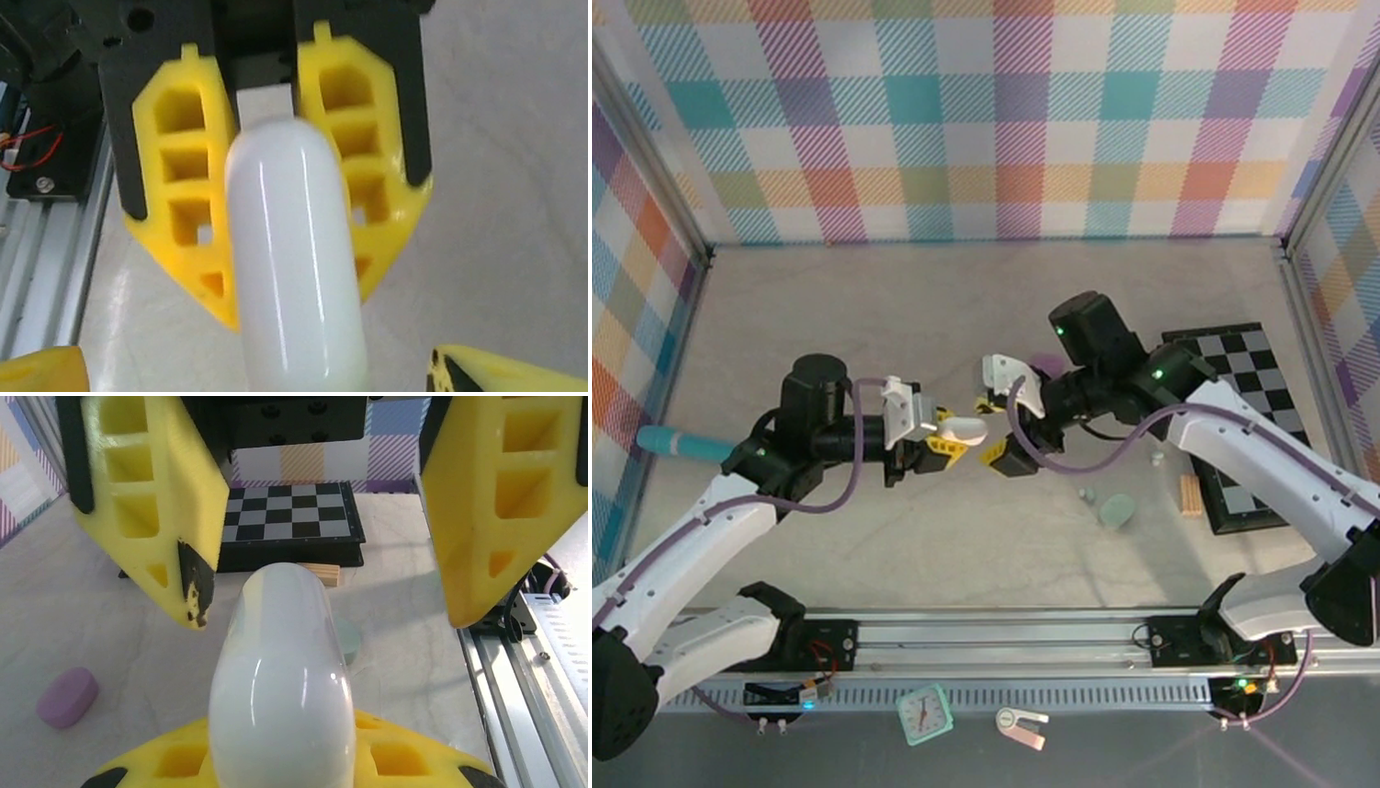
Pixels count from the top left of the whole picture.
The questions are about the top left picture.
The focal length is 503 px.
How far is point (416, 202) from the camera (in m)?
0.11
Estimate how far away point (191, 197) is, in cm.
10.9
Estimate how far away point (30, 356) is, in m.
0.09
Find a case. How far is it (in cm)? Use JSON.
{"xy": [296, 273], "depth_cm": 8.5}
